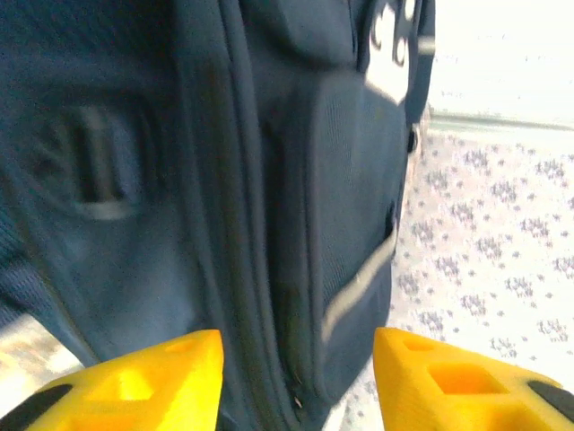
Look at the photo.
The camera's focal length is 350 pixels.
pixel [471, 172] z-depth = 0.712 m
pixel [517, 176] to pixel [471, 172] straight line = 0.082 m
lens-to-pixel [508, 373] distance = 0.065 m
